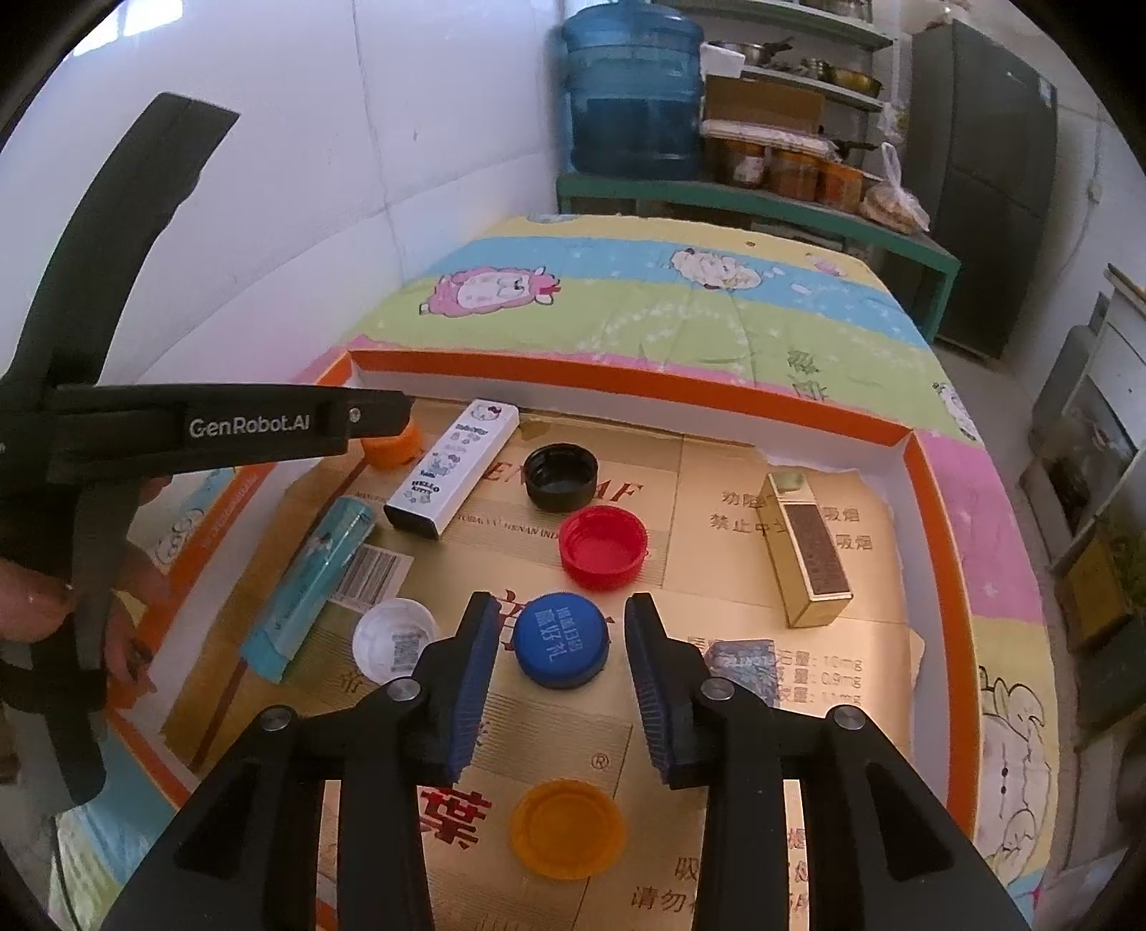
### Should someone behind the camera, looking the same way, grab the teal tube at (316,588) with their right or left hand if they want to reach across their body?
Right

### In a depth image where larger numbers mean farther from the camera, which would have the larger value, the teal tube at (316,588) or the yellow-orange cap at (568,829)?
The teal tube

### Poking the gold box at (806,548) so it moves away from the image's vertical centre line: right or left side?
Left

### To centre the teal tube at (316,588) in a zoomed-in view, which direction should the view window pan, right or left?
Left

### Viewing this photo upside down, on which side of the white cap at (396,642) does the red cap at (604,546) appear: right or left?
Left

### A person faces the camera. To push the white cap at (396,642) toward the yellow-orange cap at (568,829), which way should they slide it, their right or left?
Left

